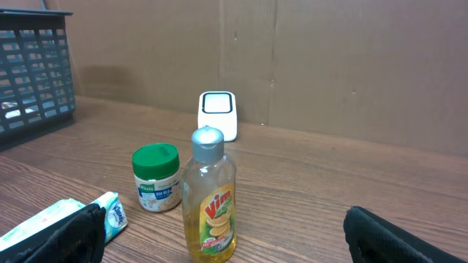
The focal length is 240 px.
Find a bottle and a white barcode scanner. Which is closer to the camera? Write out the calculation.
Bottle: pixel (208, 175), depth ≈ 22.8 cm
White barcode scanner: pixel (216, 105), depth ≈ 57.3 cm
Comparison: 22.8 < 57.3
Closer to the camera: bottle
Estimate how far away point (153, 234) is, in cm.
31.7
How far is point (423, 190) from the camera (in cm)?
39.9
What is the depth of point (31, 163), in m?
0.473
